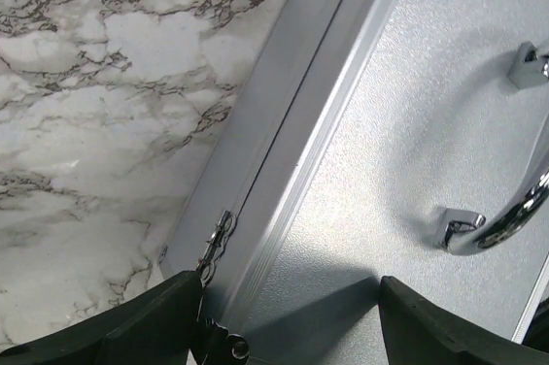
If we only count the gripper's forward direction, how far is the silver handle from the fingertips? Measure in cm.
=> Close to 1.5 centimetres.
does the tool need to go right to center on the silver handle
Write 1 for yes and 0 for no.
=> 1
